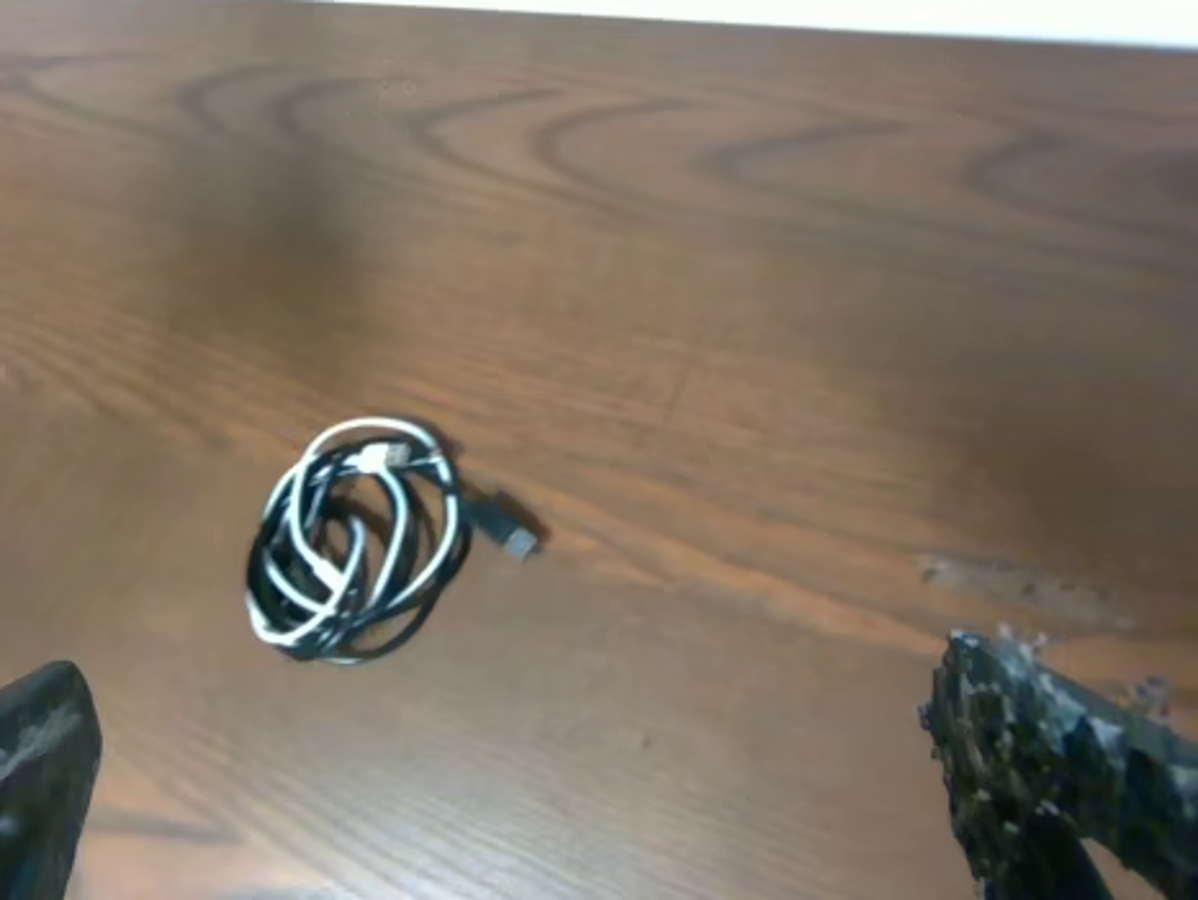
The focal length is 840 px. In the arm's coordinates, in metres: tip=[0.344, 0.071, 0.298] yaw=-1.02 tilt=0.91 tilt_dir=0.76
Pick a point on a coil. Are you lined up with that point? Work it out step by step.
Coil: pixel (361, 541)
Spot straight below the gripper: (669, 813)
Offset right in the picture ≈ -0.142 m
Offset up in the picture ≈ 0.126 m
Picture right, in the arm's axes = (cos(yaw), sin(yaw)) = (cos(-1.02), sin(-1.02)) = (0.523, -0.852)
Picture up, in the arm's axes = (-sin(yaw), cos(yaw)) = (0.852, 0.523)
Move = offset right × picture right + offset up × picture up = -0.142 × (0.523, -0.852) + 0.126 × (0.852, 0.523) = (0.033, 0.187) m
Target = tip + move = (0.344, 0.071) + (0.033, 0.187) = (0.377, 0.258) m
Distance to move = √(0.033² + 0.187²) = 0.190 m
Lined up (within 0.02 m)? 0.190 ≥ 0.02, so no
